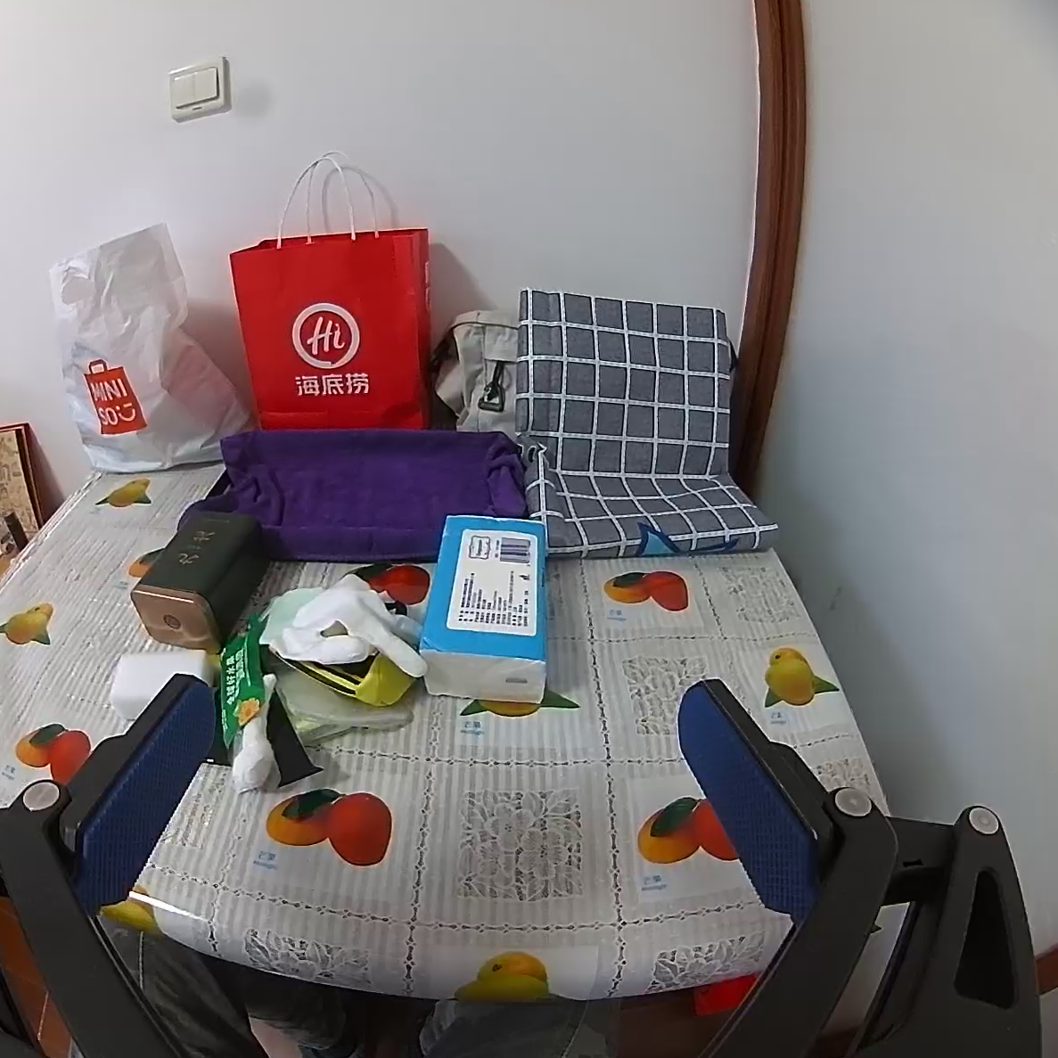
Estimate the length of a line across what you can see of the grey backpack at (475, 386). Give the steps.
Physical size ≈ 15.2 cm
Edges: (474, 431), (477, 310)
Size in the image = √((477 − 474)² + (431 − 310)²) = 121 px
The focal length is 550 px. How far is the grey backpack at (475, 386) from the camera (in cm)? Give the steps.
Depth = focal length × physical size / size in the image = 550 × 15.2 / 121 = 69.1 cm
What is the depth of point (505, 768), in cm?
35.3
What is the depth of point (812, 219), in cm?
53.9
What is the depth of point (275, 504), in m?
0.60
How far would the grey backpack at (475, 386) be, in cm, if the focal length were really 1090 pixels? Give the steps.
Depth = focal length × physical size / size in the image = 1090 × 15.2 / 121 = 136.9 cm
